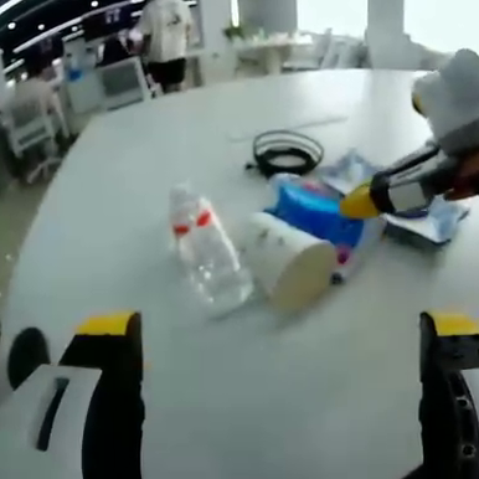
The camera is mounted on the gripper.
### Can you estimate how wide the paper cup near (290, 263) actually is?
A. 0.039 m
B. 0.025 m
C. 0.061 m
C

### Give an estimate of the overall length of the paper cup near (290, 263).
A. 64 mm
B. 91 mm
B

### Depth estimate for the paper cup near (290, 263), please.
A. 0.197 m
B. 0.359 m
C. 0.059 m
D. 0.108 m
A

